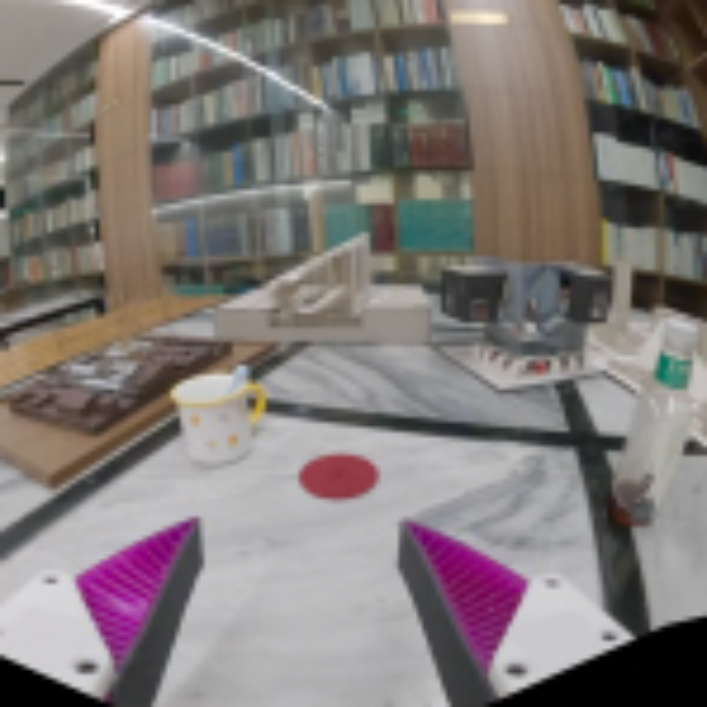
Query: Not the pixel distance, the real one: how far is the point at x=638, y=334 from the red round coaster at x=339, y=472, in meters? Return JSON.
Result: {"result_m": 1.05}
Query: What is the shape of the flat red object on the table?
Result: The flat red object is round.
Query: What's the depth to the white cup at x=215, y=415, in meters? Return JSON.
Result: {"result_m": 0.46}
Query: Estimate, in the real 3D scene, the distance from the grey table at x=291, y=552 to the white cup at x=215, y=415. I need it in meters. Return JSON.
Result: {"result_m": 0.19}
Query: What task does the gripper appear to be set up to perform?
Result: It appears to be set up to move the mug onto the coaster.
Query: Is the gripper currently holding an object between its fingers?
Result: No, it is empty.
